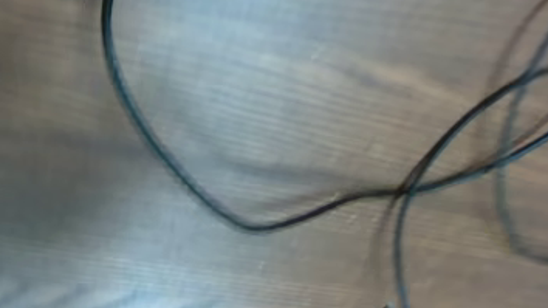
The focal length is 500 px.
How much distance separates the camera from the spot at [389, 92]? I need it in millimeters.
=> ~310 mm
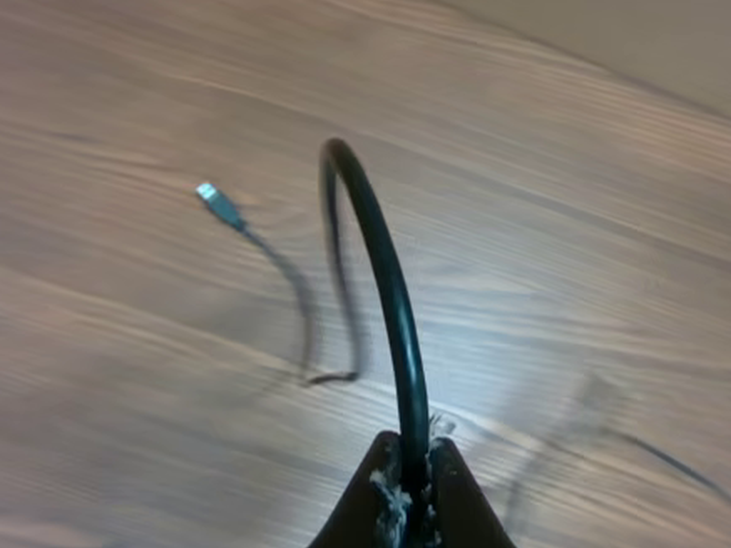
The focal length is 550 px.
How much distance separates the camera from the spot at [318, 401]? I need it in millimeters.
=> ~447 mm
